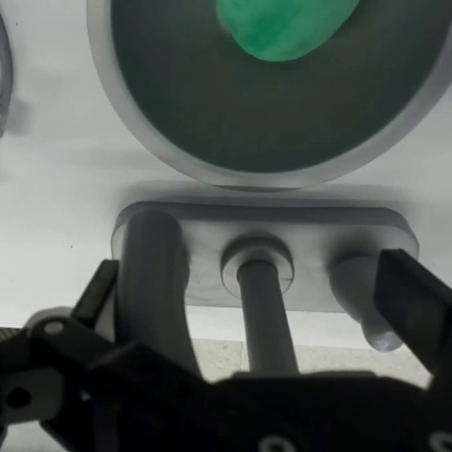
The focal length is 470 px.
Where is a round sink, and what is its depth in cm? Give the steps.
Position in the image: (268, 153)
Endpoints: (104, 88), (446, 88)
Apparent span = 446 - 104 = 342 px
Actual span: about 15.5 cm
Distance = focal length * actual span / apparent span = 470 * 15.5 / 342 = 21.3 cm
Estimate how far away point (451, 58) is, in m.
0.202
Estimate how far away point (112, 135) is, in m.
0.243
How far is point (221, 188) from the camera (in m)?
0.251
